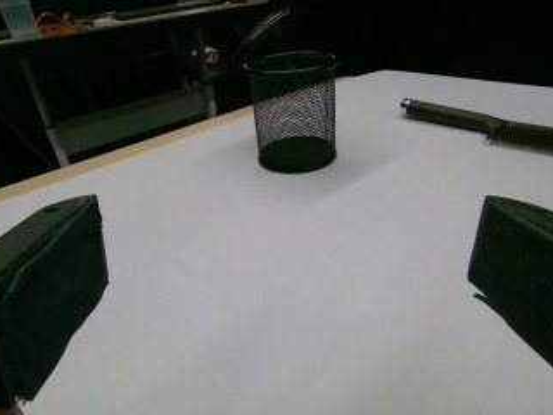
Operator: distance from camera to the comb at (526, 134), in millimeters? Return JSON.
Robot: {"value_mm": 372}
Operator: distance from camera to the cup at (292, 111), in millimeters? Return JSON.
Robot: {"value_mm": 343}
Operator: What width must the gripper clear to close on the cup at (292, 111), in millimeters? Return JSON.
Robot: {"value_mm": 77}
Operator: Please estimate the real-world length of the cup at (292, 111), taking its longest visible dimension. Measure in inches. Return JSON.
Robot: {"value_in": 4.7}
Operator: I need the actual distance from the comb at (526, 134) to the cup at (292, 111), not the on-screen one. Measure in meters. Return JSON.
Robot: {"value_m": 0.238}
